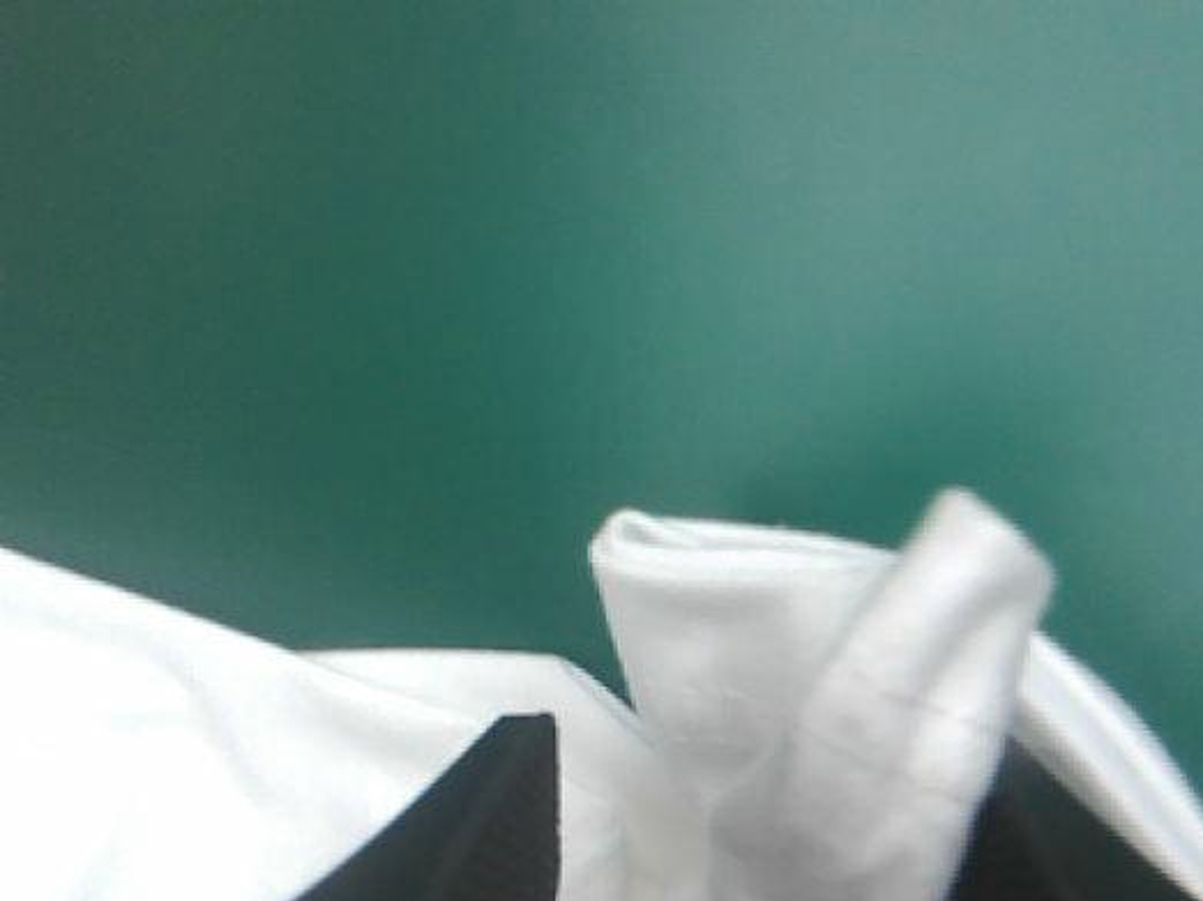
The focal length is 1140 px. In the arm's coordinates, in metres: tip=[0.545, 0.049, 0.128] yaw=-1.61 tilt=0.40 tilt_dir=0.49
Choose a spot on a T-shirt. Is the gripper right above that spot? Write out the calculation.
T-shirt: pixel (784, 625)
Going straight down, the gripper lands at: (747, 798)
Error right in the image ≈ 0.001 m
Error up in the image ≈ 0.018 m
Image right, in the arm's axes = (cos(yaw), sin(yaw)) = (cos(-1.61), sin(-1.61)) = (-0.039, -0.999)
Image up, in the arm's axes = (-sin(yaw), cos(yaw)) = (0.999, -0.039)
Move = error right × image right + error up × image up = 0.001 × (-0.039, -0.999) + 0.018 × (0.999, -0.039) = (0.018, -0.002) m
New position = tip + move = (0.545, 0.049) + (0.018, -0.002) = (0.563, 0.047) m
Distance to move = √(0.018² + (-0.002)²) = 0.018 m
Lined up (within 0.02 m)? 0.018 < 0.02, so yes
